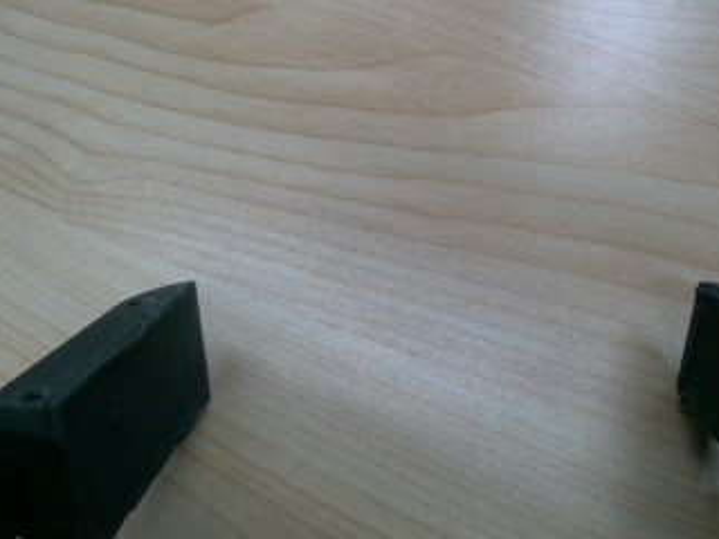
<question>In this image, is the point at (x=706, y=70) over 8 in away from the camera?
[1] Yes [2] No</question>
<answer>[2]</answer>
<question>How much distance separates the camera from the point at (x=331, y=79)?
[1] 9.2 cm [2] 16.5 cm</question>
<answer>[2]</answer>
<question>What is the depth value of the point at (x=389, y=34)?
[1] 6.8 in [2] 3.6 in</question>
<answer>[1]</answer>
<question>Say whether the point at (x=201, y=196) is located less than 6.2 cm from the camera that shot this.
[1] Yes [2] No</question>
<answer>[2]</answer>
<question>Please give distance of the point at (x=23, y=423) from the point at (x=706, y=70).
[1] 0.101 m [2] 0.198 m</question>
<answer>[2]</answer>
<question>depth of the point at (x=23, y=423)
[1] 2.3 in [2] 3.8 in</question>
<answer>[1]</answer>
